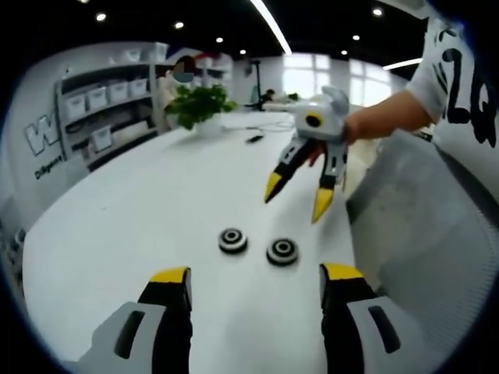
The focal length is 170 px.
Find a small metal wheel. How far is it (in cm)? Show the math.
Position in the image: (232, 241)
Edges: (218, 241), (247, 241)
Size in pixels = 247 - 218 = 29 px
Real size ≈ 4.2 cm
Distance = focal length · real size / size in pixels = 170 · 4.2 / 29 = 24.6 cm
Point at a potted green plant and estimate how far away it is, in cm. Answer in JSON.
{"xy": [196, 107], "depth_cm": 69.5}
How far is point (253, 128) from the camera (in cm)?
95.2
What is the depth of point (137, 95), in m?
1.589
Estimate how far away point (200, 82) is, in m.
2.928
